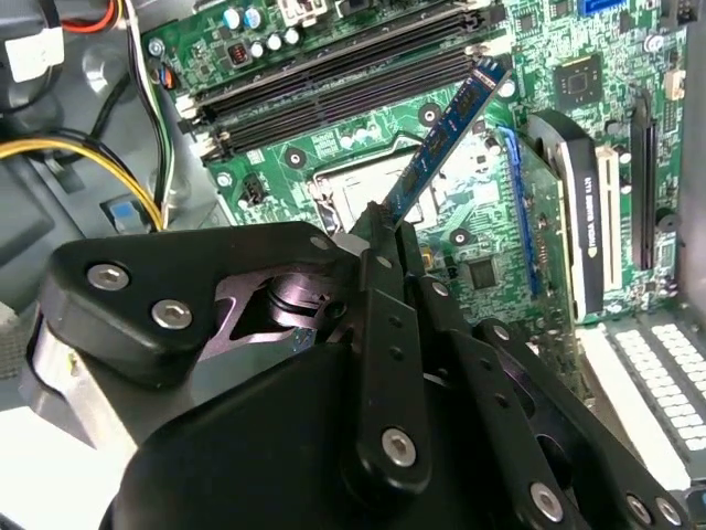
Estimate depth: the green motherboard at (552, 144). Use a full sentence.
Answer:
In camera coordinates, the green motherboard at (552, 144) has a depth of 17 centimeters.
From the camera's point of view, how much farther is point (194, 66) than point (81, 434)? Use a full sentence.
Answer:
Along the optical axis, point (194, 66) is offset behind point (81, 434) by 14 centimeters.
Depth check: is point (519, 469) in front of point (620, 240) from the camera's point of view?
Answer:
Yep
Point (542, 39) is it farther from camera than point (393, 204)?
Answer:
Yep
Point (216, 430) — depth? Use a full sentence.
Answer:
Point (216, 430) has a depth from the camera of 6 centimeters.
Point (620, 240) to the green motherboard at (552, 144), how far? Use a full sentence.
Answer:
Measured point to point, point (620, 240) and the green motherboard at (552, 144) are 10 centimeters apart.
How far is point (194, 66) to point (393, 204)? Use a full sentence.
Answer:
A straight line from point (194, 66) to point (393, 204) would be 13 centimeters long.
